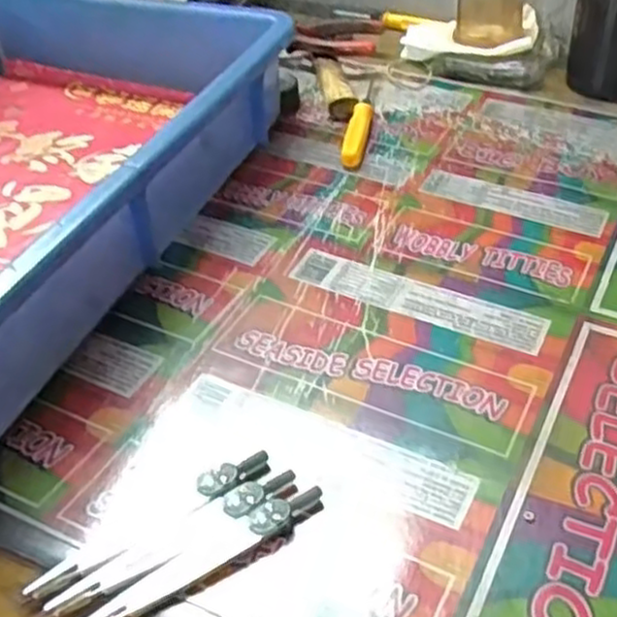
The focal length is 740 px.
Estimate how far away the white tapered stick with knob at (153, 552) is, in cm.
31.0
